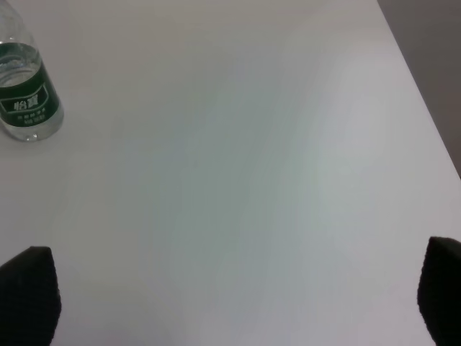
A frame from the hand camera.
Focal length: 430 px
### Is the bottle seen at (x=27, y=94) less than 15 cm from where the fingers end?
no

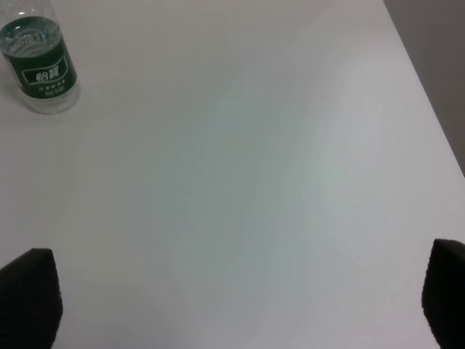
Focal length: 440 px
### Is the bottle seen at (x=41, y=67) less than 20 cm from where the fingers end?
no

